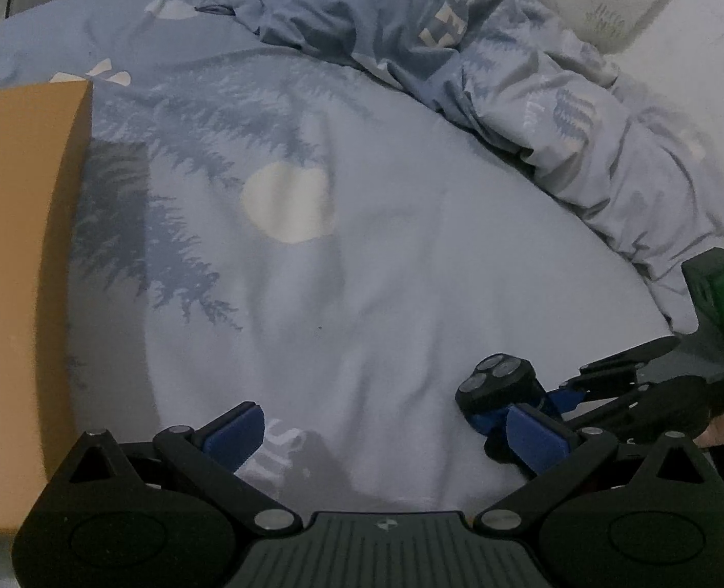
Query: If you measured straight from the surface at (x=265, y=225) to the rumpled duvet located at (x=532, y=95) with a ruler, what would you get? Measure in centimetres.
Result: 46.3 cm.
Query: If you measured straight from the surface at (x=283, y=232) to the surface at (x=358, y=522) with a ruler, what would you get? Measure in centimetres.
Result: 21.2 cm.
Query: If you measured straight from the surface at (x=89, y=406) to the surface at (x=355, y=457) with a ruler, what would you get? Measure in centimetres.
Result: 13.6 cm.
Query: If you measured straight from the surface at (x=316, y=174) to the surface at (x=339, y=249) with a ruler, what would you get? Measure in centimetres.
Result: 7.6 cm.
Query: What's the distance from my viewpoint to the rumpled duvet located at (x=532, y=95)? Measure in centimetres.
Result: 47.4 cm.
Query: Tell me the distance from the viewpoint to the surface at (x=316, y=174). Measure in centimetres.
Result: 29.6 cm.
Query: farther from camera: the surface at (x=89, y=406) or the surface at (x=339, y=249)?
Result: The surface at (x=339, y=249).
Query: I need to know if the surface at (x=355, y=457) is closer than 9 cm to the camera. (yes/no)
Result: No.
